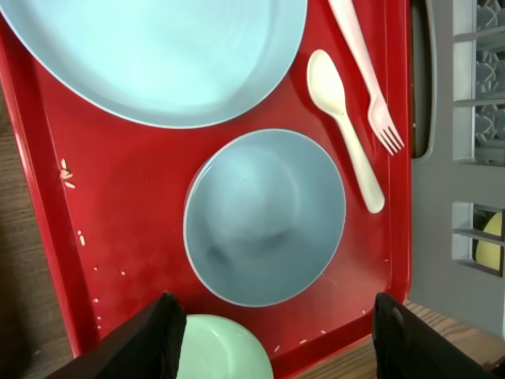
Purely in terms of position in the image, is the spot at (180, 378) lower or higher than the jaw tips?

lower

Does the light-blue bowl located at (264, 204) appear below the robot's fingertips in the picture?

no

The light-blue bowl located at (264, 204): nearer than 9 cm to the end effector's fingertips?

no

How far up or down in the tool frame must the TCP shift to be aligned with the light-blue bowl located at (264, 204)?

down by 5.9 cm

